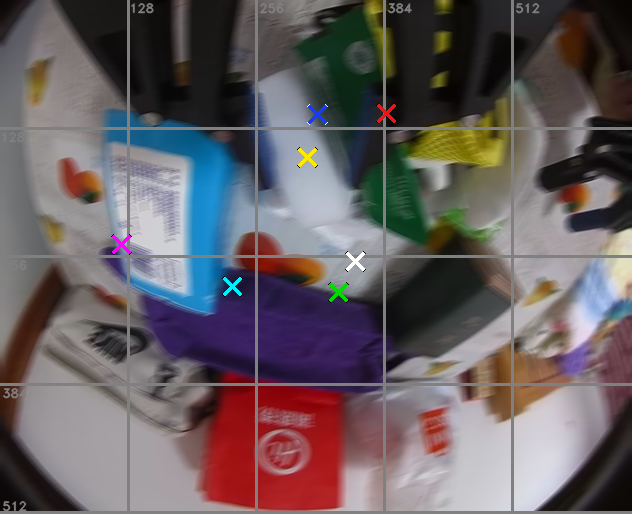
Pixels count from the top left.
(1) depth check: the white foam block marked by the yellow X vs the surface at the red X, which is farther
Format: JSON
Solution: {"value": "white foam block marked by the yellow X"}
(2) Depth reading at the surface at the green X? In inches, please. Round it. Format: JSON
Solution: {"value_in": 10}
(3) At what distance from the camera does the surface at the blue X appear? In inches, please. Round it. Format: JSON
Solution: {"value_in": 4}
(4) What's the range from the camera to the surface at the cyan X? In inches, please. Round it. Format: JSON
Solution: {"value_in": 9}
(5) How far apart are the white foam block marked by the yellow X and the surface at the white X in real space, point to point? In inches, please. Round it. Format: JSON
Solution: {"value_in": 5}
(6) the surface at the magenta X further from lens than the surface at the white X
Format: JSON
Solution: {"value": false}
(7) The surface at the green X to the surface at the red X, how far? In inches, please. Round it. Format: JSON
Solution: {"value_in": 8}
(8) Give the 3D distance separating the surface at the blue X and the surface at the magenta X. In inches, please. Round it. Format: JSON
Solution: {"value_in": 6}
